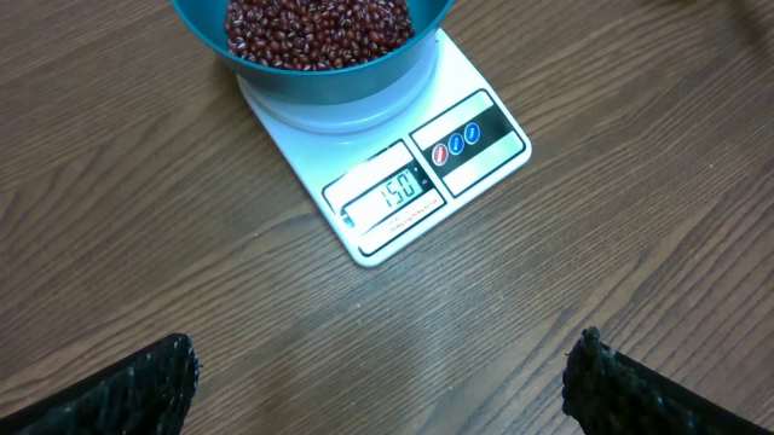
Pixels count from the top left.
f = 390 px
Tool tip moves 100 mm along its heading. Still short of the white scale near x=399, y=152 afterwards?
Yes.
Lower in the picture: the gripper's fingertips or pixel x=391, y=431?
Pixel x=391, y=431.
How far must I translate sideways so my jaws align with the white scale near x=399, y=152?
8 mm to the right.
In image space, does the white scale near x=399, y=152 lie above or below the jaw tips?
Above.
